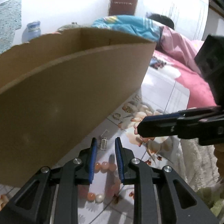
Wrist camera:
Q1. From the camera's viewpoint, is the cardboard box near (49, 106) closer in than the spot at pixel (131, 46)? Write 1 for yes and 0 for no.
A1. 1

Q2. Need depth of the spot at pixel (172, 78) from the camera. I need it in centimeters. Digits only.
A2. 29

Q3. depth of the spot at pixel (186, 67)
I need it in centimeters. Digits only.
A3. 45

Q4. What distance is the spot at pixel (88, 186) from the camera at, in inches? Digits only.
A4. 4

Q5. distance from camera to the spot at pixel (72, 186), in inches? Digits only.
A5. 2

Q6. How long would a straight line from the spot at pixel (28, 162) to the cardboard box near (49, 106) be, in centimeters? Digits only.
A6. 6

